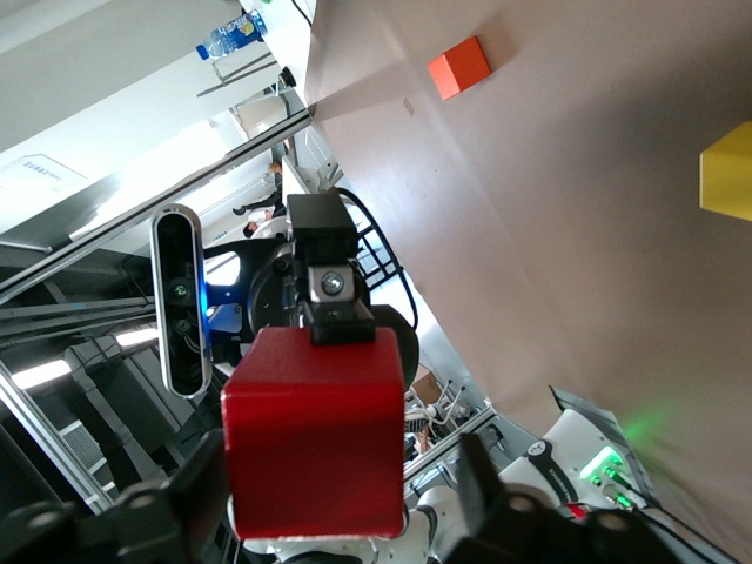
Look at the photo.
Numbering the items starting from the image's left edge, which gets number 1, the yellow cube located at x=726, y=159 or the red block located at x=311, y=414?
the red block

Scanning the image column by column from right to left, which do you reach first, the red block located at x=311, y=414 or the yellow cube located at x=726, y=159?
the yellow cube

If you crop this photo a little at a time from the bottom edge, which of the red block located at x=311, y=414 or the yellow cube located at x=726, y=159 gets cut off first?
the red block

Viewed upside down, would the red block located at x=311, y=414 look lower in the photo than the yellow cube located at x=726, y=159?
no

